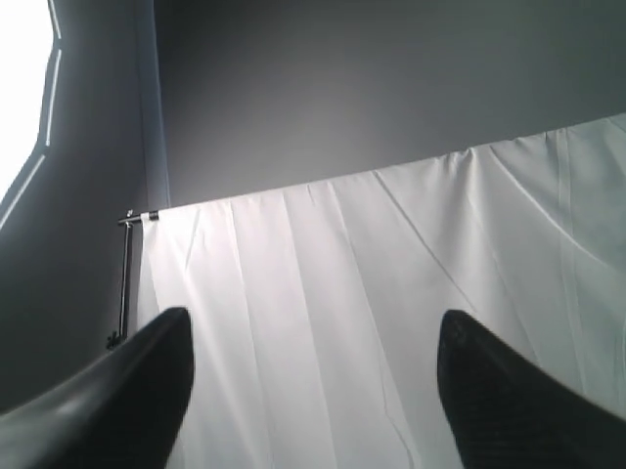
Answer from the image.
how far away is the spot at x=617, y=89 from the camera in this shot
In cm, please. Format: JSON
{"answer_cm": 107.5}
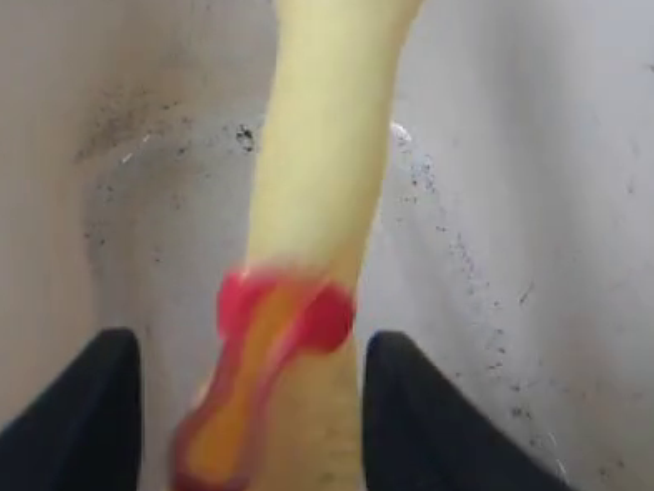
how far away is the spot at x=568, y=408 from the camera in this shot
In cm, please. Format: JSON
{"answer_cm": 28.4}
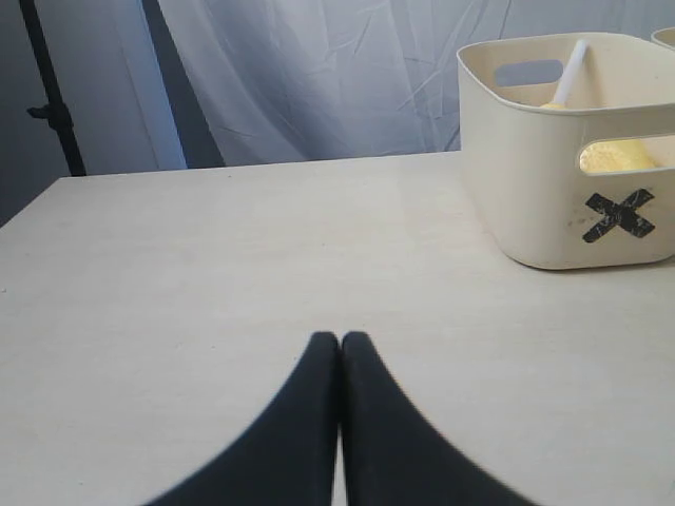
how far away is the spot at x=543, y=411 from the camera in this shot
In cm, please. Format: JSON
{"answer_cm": 31.8}
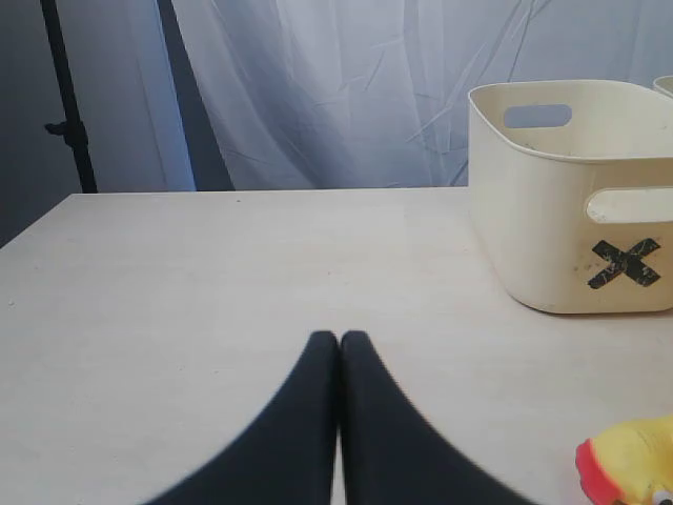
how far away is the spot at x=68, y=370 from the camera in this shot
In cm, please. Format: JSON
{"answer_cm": 40.8}
